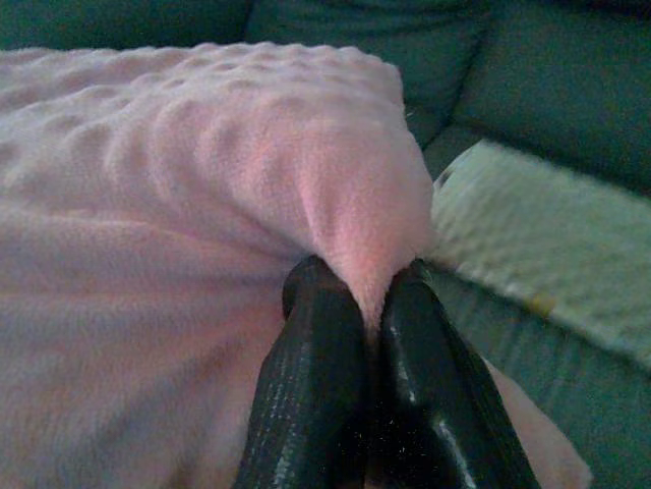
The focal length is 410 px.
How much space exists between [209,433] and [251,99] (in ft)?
0.266

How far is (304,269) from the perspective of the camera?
8.0 centimetres

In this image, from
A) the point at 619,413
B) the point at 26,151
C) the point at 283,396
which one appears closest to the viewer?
the point at 283,396

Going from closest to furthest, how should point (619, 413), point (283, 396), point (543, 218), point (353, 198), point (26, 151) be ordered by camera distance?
point (283, 396), point (353, 198), point (26, 151), point (619, 413), point (543, 218)

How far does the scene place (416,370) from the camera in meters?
0.060

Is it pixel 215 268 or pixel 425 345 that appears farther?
pixel 215 268

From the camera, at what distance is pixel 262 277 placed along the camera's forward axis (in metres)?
0.100

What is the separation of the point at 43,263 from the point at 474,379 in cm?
8.8

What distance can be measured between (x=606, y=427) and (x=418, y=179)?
1.342 ft

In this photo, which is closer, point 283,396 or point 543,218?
point 283,396

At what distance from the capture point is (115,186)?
100 millimetres

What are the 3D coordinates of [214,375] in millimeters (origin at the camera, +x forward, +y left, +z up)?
(87, 24, -28)

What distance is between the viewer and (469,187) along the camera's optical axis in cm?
51.1

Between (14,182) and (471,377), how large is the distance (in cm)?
11.1

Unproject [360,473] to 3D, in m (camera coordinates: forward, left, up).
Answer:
(0.061, -0.005, -0.035)

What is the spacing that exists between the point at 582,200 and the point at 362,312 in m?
0.523

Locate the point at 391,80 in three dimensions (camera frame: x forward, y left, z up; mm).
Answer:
(191, -30, 75)

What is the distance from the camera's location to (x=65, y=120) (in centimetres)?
11.9

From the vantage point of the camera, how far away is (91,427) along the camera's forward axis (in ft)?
0.234

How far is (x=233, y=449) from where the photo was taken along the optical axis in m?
0.078

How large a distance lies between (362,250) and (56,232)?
6.8 centimetres

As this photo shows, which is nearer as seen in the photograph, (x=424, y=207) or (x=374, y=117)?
(x=424, y=207)

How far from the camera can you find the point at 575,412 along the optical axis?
386 millimetres
